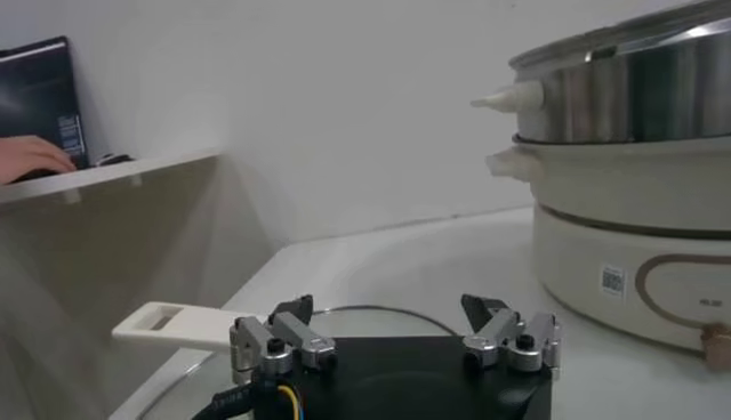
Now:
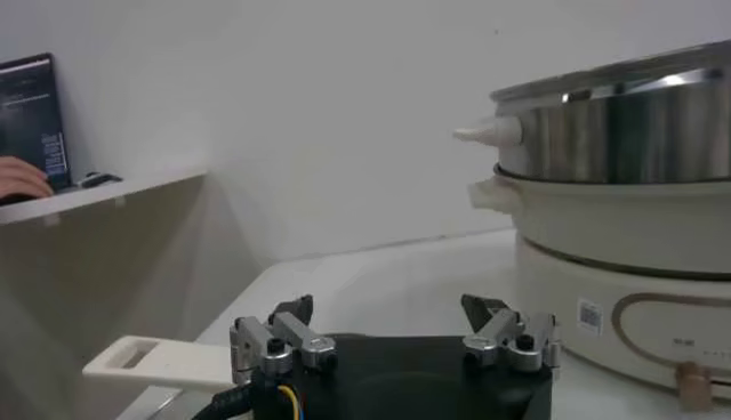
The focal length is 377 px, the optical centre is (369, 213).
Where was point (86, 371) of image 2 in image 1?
[115, 332]
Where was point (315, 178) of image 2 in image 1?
[328, 158]
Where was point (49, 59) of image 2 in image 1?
[64, 43]
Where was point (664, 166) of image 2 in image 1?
[692, 120]
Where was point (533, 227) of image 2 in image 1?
[553, 195]
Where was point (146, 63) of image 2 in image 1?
[159, 44]
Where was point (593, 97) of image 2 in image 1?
[618, 53]
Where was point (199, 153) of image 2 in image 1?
[212, 134]
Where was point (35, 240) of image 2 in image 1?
[56, 222]
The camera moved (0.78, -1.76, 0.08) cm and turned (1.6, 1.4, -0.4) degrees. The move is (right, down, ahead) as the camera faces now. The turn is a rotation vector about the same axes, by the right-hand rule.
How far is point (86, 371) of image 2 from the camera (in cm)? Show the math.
Match in image 1: (115, 332)
Lens distortion: small
Corrected for the turn = (115, 332) rotated by (-1.6, -1.4, 0.4) degrees = (98, 344)
Parallax in y = 344 - 371 = -27 px
Pixels from centre = 344 - 213 = 131 px
Depth = (focal length · move down - pixels from centre · move ahead) / parallax = (377 · (-1.76) - 131 · 0.08) / (-27) = (-663.52 - 10.48) / (-27) = -674 / (-27) = 25.0 cm
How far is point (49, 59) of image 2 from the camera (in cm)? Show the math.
Match in image 1: (64, 43)
Lens distortion: small
Corrected for the turn = (64, 43) rotated by (-1.6, -1.4, 0.4) degrees = (54, 50)
Parallax in y = 50 - 59 = -9 px, too small to triangulate
Depth by eye ≈ 67.6 cm
